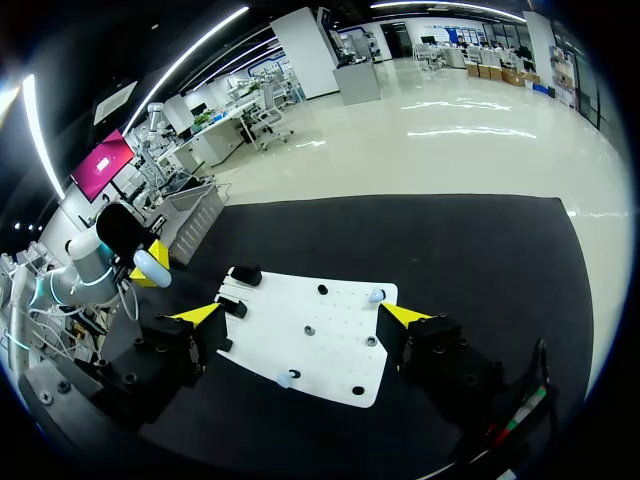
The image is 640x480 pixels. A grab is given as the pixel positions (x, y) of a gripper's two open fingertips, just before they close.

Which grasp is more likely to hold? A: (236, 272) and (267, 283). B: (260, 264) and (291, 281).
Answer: A

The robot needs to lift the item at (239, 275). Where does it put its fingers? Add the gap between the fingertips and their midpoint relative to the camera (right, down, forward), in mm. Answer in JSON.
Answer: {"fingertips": [[249, 292], [263, 267]], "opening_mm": 50, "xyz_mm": [-84, 76, 336]}

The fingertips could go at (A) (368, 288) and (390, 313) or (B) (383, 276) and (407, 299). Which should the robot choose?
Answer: A

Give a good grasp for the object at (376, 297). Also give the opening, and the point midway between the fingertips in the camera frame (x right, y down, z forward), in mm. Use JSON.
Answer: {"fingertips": [[358, 310], [398, 290]], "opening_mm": 56, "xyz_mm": [87, 83, 242]}

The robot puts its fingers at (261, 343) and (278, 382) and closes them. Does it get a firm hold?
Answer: No

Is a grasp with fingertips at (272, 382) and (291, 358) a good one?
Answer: No

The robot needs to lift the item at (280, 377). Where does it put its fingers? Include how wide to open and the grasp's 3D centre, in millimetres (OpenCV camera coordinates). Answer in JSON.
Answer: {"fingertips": [[277, 368], [302, 391]], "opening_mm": 47, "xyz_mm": [-22, 175, 209]}

